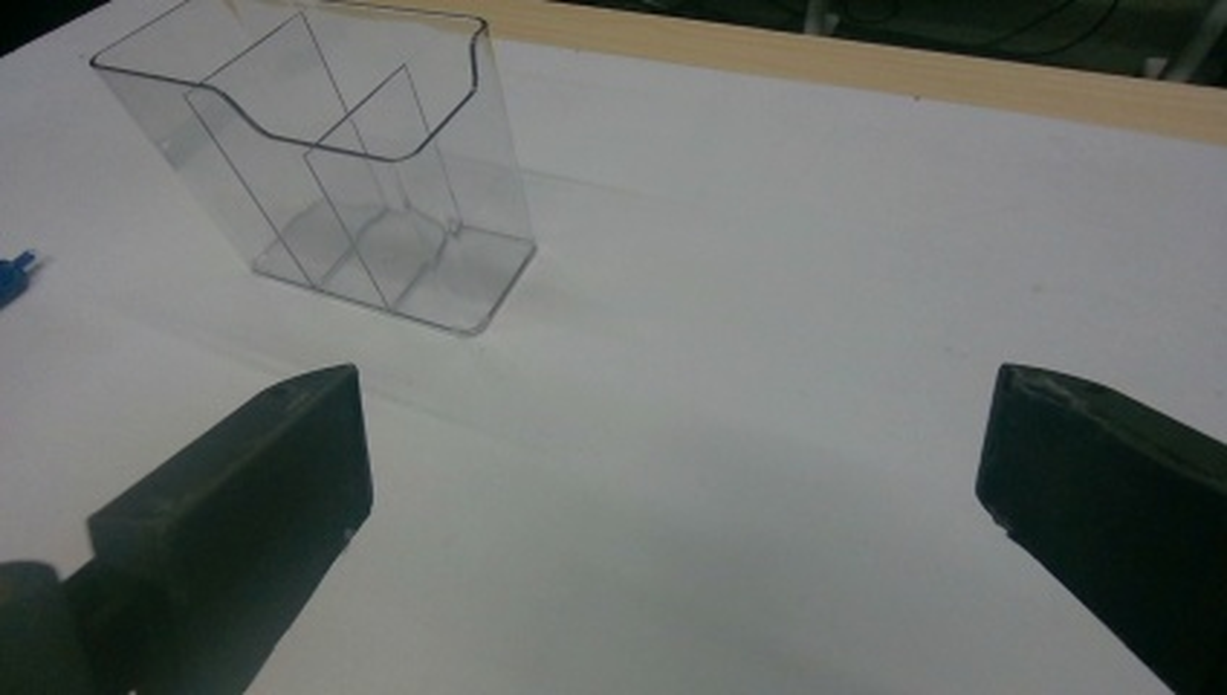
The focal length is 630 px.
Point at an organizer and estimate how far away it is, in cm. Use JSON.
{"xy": [316, 108], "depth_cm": 25.7}
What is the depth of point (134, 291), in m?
0.289
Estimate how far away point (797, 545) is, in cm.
19.3
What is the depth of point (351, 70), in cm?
24.3
